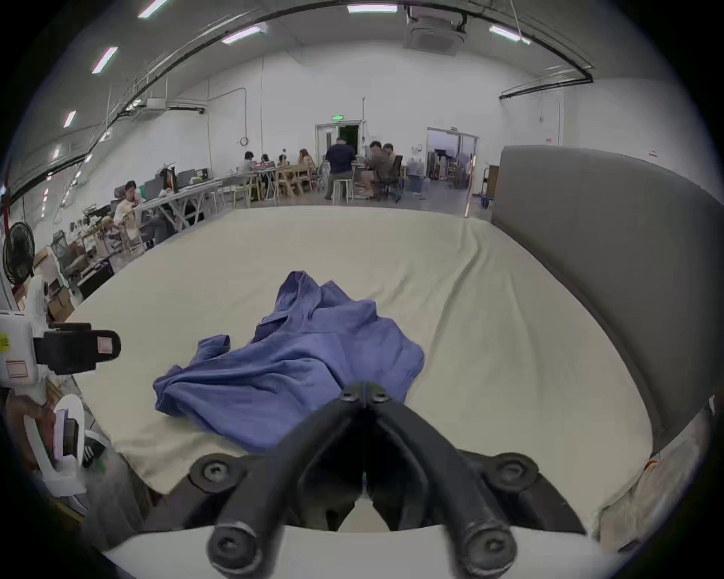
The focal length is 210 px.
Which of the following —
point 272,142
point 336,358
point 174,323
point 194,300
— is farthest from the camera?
point 272,142

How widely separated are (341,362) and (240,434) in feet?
0.588

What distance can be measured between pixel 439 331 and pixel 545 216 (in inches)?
30.73

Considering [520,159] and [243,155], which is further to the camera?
[243,155]

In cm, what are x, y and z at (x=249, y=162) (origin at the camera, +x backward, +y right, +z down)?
(-388.7, -256.7, -289.2)

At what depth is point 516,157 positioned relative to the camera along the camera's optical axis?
2.658 feet

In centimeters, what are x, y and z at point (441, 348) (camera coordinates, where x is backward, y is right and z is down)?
(-35.6, 14.2, 10.4)

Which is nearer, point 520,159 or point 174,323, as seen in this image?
point 174,323

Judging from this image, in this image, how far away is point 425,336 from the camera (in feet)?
1.249

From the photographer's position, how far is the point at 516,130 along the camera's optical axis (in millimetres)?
4618

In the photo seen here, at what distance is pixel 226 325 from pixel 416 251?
0.612 meters

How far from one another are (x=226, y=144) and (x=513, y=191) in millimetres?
8866

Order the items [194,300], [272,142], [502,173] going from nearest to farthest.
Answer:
[194,300]
[502,173]
[272,142]

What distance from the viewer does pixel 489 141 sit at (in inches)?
201.73

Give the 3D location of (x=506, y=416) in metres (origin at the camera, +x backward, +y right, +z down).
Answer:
(-0.232, 0.213, 0.187)

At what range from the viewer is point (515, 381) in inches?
11.05

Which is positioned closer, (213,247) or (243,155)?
(213,247)

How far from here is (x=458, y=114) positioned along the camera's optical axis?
189.64 inches

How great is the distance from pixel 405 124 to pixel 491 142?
2957mm

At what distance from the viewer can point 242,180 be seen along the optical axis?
2348 millimetres

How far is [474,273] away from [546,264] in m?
0.421

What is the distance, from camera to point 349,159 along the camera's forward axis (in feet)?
11.242

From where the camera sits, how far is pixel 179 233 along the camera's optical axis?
3.407ft
